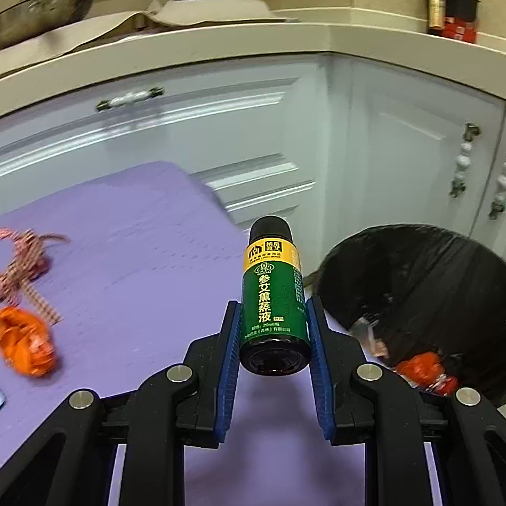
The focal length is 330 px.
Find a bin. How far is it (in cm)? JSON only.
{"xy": [456, 288], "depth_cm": 39.3}
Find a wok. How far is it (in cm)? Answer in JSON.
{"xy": [40, 14], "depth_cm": 43.6}
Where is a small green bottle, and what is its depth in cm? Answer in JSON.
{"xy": [273, 294], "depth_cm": 11.1}
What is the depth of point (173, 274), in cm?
24.7
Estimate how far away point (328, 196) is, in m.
0.831
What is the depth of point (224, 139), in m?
0.626
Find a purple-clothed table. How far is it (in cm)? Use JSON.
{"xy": [141, 246], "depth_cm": 27.7}
